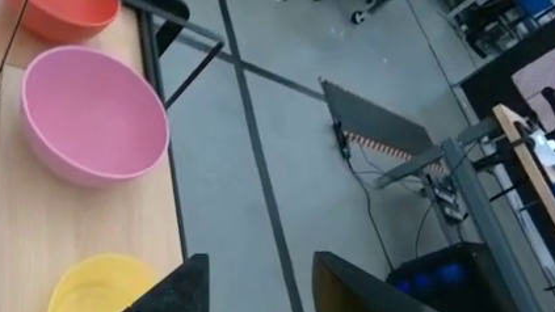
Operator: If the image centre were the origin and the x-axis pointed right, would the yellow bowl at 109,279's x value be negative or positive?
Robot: negative
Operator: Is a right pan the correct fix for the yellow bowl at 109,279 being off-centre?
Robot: no
